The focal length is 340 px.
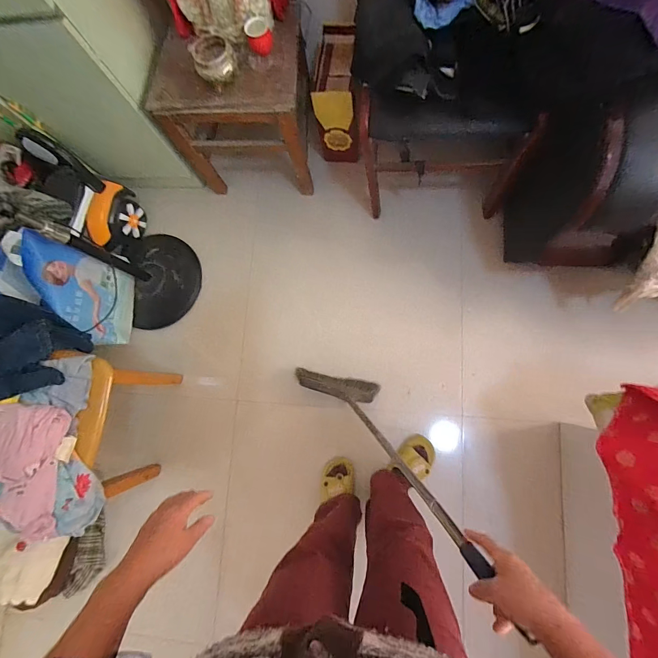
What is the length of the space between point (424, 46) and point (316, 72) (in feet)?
1.566

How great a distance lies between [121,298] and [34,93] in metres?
0.617

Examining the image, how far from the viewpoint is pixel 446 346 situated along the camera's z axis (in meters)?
1.156

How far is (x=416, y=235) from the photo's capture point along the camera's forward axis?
1.229 meters

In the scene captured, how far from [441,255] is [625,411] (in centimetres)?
71.5

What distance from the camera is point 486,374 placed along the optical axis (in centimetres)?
113.1

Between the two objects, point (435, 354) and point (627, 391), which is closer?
point (627, 391)

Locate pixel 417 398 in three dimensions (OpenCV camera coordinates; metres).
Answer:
(0.305, 0.241, 1.157)

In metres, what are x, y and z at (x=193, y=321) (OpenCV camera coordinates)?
(-0.514, -0.027, 1.275)

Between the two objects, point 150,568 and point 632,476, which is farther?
point 632,476

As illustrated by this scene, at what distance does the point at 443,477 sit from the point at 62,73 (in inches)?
65.34

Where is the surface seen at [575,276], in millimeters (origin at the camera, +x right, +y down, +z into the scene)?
(779, -165, 1063)

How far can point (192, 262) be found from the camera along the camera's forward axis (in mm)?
1281

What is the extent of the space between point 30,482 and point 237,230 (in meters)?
0.966

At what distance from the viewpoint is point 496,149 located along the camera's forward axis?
0.957m

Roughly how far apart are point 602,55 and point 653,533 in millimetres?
858

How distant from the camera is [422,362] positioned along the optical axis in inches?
45.98

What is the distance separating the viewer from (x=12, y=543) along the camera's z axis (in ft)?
3.297

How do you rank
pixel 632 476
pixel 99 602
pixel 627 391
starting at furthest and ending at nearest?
pixel 627 391 → pixel 632 476 → pixel 99 602

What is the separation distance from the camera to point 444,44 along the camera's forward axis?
2.440 feet

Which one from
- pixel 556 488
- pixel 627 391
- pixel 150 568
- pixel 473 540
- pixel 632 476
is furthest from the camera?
pixel 556 488

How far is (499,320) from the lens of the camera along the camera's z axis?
115.0 centimetres

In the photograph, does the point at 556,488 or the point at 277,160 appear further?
the point at 277,160
